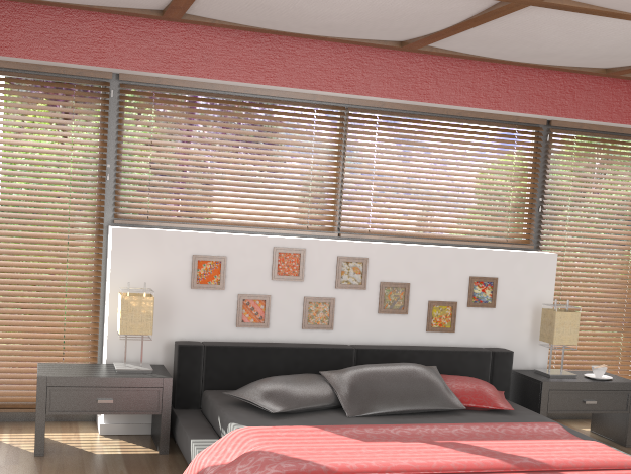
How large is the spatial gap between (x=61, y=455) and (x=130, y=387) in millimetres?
504

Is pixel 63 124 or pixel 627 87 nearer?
pixel 63 124

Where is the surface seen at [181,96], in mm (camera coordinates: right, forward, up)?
(-811, 5481, 844)

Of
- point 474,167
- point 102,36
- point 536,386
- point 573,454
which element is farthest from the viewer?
point 474,167

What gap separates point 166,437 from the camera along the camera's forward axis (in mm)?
4808

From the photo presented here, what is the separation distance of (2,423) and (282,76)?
2.65 meters

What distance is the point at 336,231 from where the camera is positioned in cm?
583

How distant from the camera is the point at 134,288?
5038mm

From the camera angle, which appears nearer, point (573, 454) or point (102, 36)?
point (573, 454)

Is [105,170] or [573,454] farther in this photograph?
[105,170]

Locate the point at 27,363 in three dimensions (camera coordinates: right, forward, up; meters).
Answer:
(-1.71, 5.29, -0.75)

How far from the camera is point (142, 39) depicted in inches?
205

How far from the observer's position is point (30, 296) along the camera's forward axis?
5.26 meters

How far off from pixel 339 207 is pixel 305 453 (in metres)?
2.40

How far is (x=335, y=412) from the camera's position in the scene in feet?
15.5

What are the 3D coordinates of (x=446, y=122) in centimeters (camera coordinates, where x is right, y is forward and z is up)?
(88, 605, 76)

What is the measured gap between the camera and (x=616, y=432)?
5773 mm

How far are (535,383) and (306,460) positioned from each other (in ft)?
7.93

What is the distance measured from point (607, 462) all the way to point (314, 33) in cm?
277

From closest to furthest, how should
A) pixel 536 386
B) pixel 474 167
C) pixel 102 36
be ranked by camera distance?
pixel 102 36 < pixel 536 386 < pixel 474 167

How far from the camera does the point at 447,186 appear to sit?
19.9ft

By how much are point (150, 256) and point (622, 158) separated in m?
3.42

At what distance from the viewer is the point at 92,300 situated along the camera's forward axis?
538 centimetres
